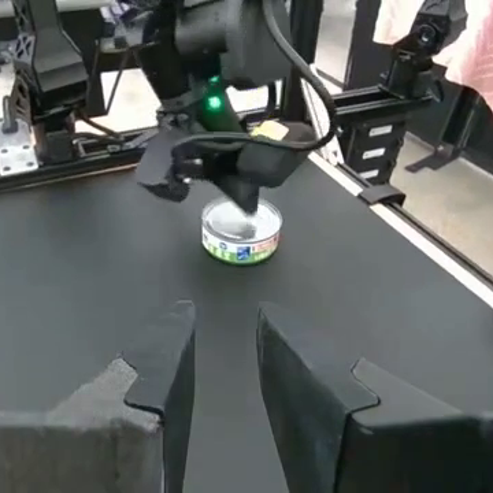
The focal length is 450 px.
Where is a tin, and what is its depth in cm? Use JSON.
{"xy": [240, 234], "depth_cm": 46.5}
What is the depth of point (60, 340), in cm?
39.6
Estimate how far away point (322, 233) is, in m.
0.514
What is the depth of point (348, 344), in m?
0.390
